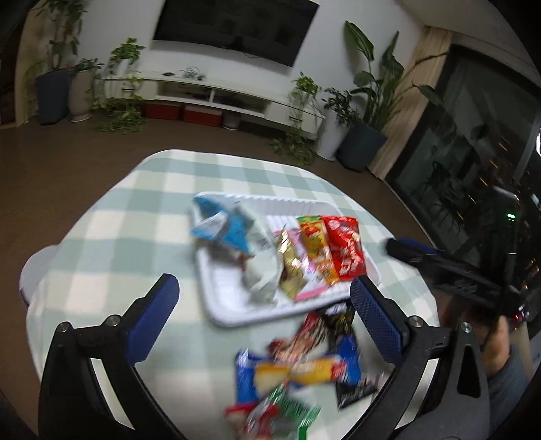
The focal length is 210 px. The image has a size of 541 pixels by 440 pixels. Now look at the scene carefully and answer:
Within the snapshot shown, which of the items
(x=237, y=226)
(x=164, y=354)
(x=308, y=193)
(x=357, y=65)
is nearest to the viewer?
(x=164, y=354)

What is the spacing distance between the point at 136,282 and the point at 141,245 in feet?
0.188

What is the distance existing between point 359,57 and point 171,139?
2109mm

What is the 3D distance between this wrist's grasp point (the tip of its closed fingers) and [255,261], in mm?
126

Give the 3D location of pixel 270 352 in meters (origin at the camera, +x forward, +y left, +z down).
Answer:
(0.201, -0.007, 0.157)

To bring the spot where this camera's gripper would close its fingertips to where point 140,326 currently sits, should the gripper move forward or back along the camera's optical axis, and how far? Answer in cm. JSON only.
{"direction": "back", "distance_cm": 6.7}

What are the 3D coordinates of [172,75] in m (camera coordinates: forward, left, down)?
(1.392, 0.803, -1.206)

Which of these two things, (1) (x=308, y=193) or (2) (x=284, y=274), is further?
(1) (x=308, y=193)

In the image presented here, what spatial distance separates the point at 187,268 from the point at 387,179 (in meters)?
2.875

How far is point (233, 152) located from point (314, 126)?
34.01 inches

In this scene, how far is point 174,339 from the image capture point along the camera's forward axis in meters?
0.180

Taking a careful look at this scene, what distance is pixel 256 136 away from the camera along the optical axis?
192.2 centimetres

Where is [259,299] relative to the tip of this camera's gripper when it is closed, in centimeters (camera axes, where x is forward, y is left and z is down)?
(9.9, 0.6, 6.4)

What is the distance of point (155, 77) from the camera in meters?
1.284

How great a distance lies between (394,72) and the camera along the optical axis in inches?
62.84

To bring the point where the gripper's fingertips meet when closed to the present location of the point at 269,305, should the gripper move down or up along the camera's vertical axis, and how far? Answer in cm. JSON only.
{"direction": "down", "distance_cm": 7.3}

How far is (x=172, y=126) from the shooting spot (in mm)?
1583

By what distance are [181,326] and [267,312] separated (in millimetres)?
99

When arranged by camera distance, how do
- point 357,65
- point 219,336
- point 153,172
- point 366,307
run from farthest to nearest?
point 357,65
point 153,172
point 219,336
point 366,307

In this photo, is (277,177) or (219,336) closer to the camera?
(219,336)

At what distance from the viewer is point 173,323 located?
0.193 meters

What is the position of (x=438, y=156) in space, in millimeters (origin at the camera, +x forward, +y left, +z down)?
(1970, -2296, -773)

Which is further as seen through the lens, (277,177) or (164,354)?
(277,177)

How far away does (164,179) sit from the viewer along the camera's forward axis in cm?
36.1

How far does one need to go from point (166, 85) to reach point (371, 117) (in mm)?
2057

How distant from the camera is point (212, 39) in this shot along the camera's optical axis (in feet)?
4.366

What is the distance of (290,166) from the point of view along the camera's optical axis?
1.871 feet
